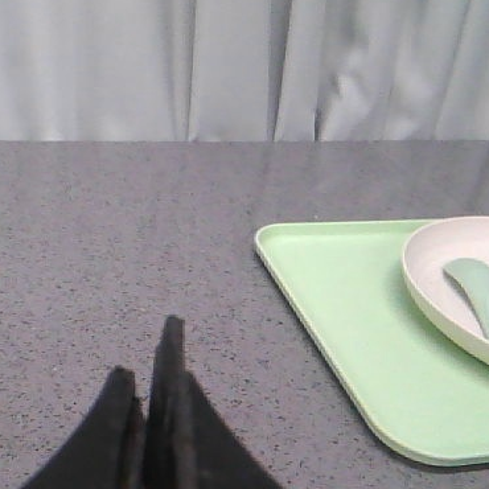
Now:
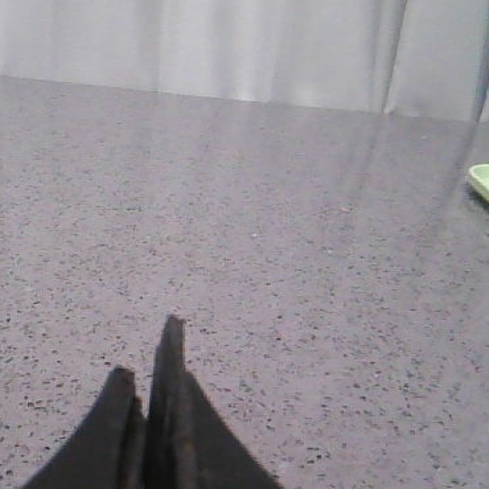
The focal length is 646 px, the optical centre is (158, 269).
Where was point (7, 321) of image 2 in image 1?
out of view
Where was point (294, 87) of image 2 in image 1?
[99, 123]
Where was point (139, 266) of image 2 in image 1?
out of view
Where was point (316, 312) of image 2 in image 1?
hidden
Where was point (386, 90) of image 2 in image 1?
[187, 119]
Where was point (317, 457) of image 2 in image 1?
out of view
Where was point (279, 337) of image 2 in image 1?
out of view
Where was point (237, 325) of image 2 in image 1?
out of view
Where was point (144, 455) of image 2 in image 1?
on the gripper
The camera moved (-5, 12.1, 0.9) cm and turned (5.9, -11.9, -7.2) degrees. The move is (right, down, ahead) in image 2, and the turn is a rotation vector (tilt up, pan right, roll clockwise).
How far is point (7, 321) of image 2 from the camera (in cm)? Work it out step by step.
In image 1: out of view, so can't triangulate
Depth ≈ 28.2 cm
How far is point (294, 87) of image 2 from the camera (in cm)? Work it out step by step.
In image 1: (99, 123)
Lens distortion: small
Corrected for the turn = (99, 123) rotated by (-5.9, 11.9, 7.2) degrees = (248, 193)
Parallax in y = 193 − 87 = 106 px
Pixels from centre = 193 − 269 = -76 px
Depth = (focal length × move down − pixels from centre × move ahead) ÷ parallax = (646 × 12.1 − (-76) × 0.9) ÷ 106 = (7816.6 − (-68.4)) ÷ 106 = 7885 ÷ 106 = 74.4 cm
